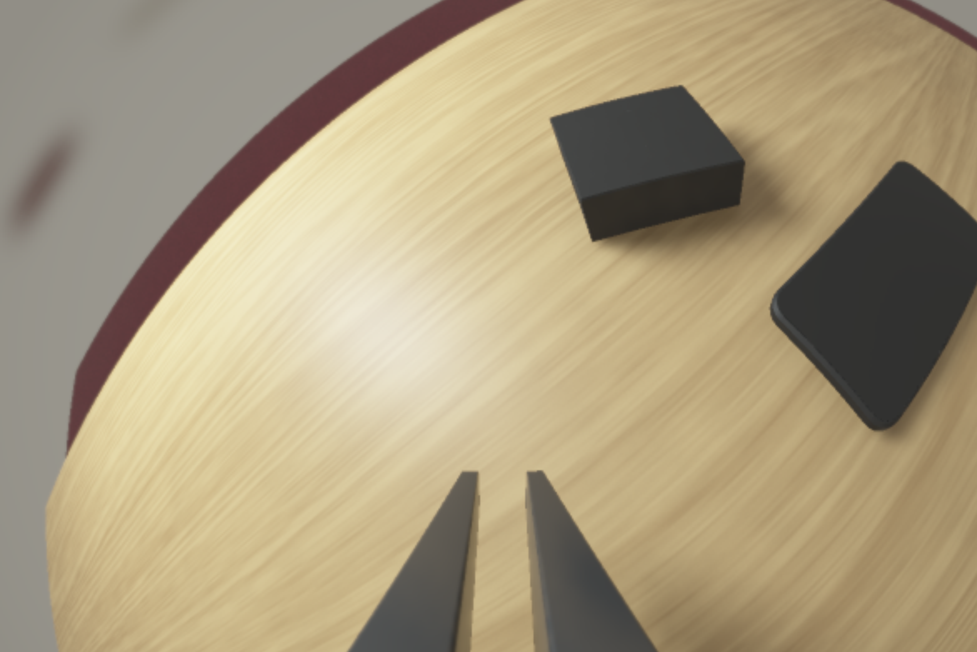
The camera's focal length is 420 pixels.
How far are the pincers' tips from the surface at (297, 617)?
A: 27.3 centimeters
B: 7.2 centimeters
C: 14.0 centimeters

C

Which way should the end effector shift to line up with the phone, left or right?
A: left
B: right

B

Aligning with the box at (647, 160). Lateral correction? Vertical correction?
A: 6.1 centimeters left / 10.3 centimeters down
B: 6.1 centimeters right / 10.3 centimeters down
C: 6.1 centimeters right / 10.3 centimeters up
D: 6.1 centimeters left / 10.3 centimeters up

C

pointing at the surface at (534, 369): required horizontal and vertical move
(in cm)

1.3 centimeters right / 1.5 centimeters up

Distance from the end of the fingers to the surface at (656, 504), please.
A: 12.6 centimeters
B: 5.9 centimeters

B

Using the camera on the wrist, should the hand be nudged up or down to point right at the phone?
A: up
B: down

A

